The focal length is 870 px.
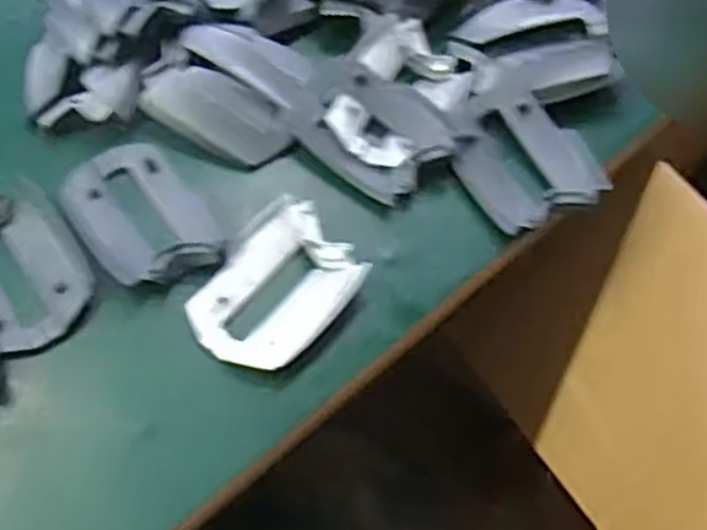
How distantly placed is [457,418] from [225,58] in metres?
0.678

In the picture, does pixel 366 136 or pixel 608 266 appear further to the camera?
pixel 608 266

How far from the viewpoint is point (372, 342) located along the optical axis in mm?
406

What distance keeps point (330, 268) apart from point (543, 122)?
5.33 inches

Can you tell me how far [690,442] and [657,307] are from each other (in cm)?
7.8

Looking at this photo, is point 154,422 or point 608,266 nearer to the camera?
point 154,422

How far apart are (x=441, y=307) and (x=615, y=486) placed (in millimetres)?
187

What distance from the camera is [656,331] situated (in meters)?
0.503

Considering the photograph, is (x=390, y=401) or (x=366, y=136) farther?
(x=390, y=401)

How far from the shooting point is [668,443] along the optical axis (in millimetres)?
505

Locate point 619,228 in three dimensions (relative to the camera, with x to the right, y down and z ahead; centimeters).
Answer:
(15.3, -2.1, 50.6)

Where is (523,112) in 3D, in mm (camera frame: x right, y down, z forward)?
(87, -79, 450)

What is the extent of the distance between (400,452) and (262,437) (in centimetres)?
66.0

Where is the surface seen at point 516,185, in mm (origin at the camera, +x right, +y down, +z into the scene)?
(81, -40, 437)

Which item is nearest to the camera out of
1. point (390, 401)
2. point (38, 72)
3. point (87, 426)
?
point (87, 426)

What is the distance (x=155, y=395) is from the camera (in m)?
0.384

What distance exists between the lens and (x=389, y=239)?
0.432 metres

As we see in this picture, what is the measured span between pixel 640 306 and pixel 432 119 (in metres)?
0.171

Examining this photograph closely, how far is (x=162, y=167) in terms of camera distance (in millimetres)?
427

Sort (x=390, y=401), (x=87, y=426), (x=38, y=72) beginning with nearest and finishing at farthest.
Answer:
(x=87, y=426) < (x=38, y=72) < (x=390, y=401)

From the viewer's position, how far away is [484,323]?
55.1 cm

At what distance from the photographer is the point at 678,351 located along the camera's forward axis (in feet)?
1.635

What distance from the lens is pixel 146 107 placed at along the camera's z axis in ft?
1.406
